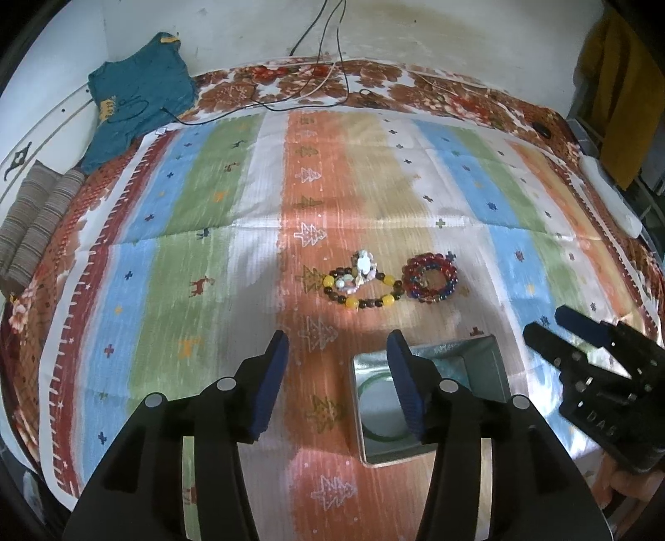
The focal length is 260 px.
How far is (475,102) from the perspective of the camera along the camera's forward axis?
2.158ft

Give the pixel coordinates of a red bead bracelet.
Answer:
(430, 279)

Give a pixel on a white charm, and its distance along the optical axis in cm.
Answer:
(364, 264), 30.1 cm

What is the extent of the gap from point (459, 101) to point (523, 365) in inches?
33.12

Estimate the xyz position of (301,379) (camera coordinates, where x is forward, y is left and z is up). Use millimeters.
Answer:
(229, 34, -101)

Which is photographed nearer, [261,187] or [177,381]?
[177,381]

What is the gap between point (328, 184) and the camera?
1.274 ft

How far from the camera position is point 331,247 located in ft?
1.06

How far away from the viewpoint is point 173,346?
0.765 ft

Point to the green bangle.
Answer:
(374, 381)

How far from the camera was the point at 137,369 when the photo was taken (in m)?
0.21

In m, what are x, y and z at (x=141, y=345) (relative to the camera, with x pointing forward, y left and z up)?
(0.227, 0.229, -0.083)

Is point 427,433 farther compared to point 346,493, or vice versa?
point 346,493

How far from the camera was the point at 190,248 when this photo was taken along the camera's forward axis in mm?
303

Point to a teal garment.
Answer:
(137,96)

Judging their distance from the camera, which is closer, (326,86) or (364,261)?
(364,261)

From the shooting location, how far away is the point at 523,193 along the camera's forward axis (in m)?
0.45

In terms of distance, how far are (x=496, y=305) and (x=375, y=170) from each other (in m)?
0.29

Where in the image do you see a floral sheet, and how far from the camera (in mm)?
(415,91), 650 mm

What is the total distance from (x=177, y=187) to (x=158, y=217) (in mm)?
76

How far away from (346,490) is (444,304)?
9.25 inches

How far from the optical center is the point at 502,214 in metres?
0.39

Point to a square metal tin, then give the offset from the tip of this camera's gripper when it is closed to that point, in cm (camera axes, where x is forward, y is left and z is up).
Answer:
(494, 366), offset (6.4, -14.7, -5.1)
